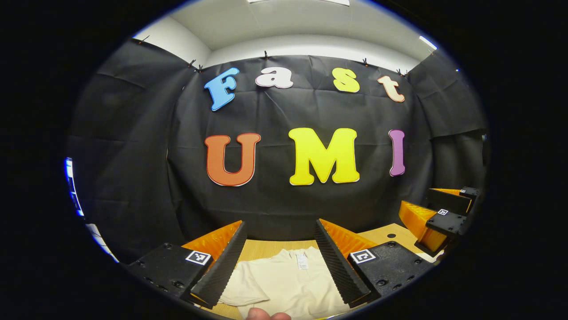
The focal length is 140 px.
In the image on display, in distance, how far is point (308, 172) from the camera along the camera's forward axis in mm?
673

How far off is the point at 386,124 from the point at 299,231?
86.1 centimetres

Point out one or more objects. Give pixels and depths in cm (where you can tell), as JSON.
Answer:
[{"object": "cream short-sleeved garment", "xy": [289, 285]}, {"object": "wooden table", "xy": [262, 247], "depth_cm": 57.2}]

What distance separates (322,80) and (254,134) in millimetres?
560

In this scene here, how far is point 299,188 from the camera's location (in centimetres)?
67.4

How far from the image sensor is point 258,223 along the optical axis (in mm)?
670

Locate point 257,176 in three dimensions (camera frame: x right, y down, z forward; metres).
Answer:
(-0.126, 0.074, 0.687)

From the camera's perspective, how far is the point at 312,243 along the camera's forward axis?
0.604 metres

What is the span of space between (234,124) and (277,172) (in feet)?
1.222

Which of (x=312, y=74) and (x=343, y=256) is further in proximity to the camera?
(x=312, y=74)

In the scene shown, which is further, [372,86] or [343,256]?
[372,86]

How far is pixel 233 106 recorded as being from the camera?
722mm

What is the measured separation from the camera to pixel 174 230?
1.880ft

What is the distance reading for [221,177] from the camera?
27.34 inches

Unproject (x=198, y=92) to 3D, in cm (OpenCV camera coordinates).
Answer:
(-56.0, -52.7, 70.7)

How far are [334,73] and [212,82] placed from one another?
2.665ft

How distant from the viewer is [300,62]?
2.373ft

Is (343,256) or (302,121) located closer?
(343,256)
